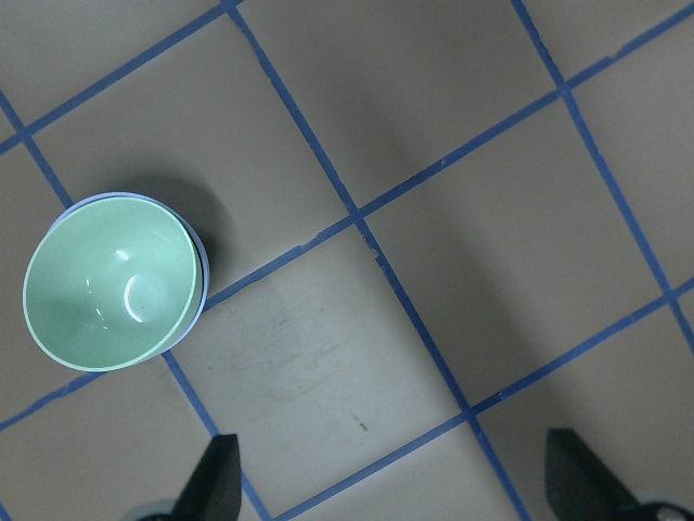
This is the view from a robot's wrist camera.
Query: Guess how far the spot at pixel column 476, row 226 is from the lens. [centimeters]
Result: About 50.8 cm
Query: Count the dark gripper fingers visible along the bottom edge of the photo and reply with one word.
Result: Two
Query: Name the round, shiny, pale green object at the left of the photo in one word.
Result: Bowl
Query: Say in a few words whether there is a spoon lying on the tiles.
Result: No, there isn't.
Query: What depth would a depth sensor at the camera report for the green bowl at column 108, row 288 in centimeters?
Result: About 47.4 cm
